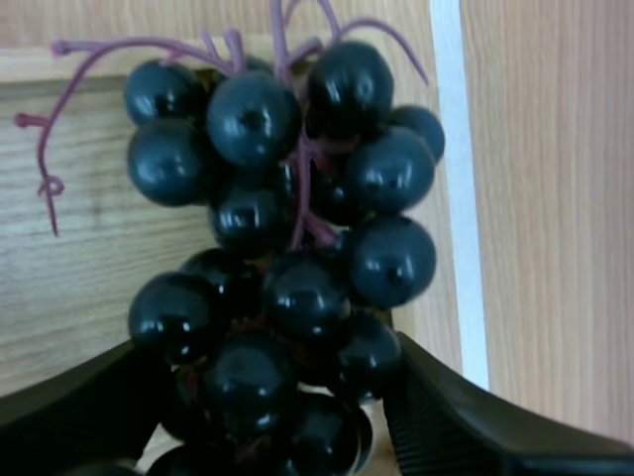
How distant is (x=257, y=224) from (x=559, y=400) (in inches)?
6.67

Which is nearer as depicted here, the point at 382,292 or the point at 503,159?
the point at 382,292

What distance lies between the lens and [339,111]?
89 mm

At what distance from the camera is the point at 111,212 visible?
0.12 meters

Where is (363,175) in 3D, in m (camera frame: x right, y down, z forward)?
(0.010, -0.015, 0.088)

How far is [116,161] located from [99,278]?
0.04 metres

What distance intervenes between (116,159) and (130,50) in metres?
0.03

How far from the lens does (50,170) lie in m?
0.12

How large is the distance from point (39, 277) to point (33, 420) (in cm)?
7.1

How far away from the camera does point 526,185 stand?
157 mm

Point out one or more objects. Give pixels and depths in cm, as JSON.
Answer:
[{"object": "grapes", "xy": [287, 248], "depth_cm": 10.1}]

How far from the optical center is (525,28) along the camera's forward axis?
0.15 metres

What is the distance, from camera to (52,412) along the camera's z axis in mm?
67

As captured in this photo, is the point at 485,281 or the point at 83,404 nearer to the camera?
the point at 83,404

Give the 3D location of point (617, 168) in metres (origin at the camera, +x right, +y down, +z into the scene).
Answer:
(0.129, -0.032, 0.165)

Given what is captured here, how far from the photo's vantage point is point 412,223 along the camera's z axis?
0.09 metres

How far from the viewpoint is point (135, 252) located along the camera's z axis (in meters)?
0.12

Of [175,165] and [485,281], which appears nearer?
[175,165]
